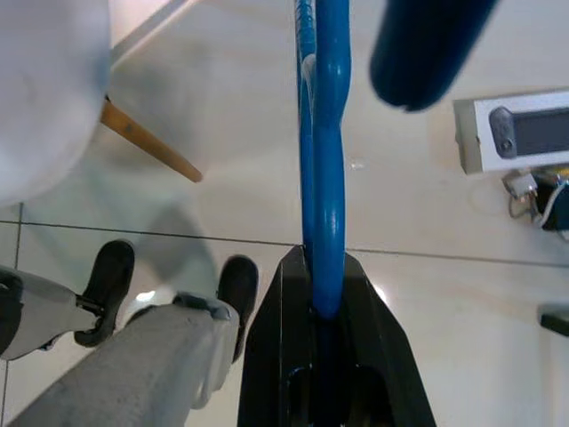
- how much deeper in the frame is point (9, 226) than point (330, 68)
(Unit: cm)
- approx. 58.2 cm
- Tell me how far it is between point (101, 310) and point (9, 226). (Unit: cm)
- approx. 24.3 cm
- I'm wondering how far point (330, 68) is from point (465, 236). (Unit: cm)
- approx. 65.4 cm
- Judge whether point (101, 310) lies more than 100 cm away from the camera. Write 1 for yes and 0 for no.
- 0
- I need the depth offset of point (231, 76) relative to point (52, 105), please. (Unit: cm)
- approx. 42.0 cm
- From where this photo was taken, how far away is point (448, 206)? (Unit: cm)
- approx. 63.3 cm
- What's the camera depth reading for point (465, 236)? (Unit: cm)
- approx. 63.3 cm
